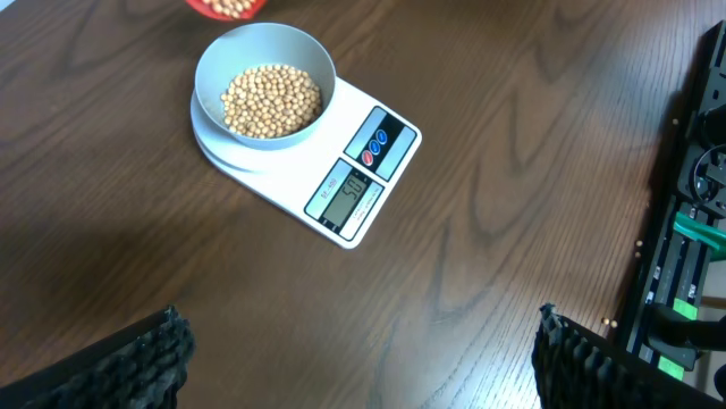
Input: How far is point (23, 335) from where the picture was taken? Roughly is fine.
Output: 31cm
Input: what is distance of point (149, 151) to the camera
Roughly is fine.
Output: 37cm
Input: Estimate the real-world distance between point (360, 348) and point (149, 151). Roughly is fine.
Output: 29cm
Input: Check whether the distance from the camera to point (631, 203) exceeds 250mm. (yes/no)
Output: yes
